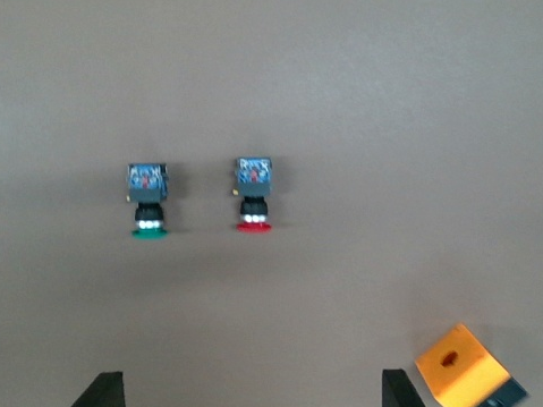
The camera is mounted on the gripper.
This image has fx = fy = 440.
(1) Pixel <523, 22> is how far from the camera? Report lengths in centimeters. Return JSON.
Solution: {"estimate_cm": 44}
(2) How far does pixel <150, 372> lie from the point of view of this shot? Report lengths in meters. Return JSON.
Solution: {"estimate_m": 0.52}
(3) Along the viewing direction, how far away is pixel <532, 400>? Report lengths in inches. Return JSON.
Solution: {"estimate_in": 20}
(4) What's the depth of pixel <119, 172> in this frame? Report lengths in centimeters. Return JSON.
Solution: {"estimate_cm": 49}
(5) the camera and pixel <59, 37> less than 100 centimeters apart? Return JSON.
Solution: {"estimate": true}
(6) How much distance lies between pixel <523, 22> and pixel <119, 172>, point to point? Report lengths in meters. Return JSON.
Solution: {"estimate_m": 0.45}
